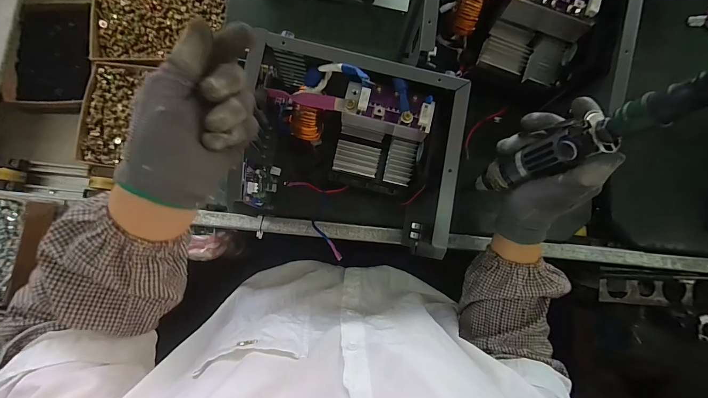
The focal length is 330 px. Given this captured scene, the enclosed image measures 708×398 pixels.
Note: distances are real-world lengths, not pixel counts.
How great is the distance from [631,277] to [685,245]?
0.271ft

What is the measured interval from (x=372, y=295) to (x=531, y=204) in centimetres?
24.2

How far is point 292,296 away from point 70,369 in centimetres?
23.5

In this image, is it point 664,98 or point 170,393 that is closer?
point 664,98

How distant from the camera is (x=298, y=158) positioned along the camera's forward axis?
0.464 m

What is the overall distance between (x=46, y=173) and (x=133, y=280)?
41.1cm

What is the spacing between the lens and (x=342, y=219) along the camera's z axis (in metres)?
0.473

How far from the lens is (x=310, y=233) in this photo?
472mm

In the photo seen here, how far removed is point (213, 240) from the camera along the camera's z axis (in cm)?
48.3

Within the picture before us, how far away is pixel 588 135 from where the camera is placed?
0.274 meters

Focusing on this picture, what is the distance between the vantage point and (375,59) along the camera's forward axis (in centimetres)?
35.7

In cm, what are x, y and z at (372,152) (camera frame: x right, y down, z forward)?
(2.4, -6.0, 43.0)

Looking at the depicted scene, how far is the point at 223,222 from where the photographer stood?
1.549 ft

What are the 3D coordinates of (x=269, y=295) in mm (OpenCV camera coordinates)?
(-116, 131, 454)

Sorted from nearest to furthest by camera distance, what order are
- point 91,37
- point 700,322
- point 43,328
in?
point 43,328 → point 700,322 → point 91,37

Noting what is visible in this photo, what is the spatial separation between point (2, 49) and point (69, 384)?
1.771ft

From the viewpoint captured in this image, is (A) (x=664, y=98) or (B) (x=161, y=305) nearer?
(A) (x=664, y=98)

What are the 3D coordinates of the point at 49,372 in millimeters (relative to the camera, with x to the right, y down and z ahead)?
(-233, 132, 255)

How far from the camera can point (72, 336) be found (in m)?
0.281

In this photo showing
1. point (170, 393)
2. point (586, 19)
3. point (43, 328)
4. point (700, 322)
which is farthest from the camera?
point (700, 322)

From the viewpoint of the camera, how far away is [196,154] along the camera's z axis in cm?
25.6

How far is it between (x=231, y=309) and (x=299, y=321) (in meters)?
0.121

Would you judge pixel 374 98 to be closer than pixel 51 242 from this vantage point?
No
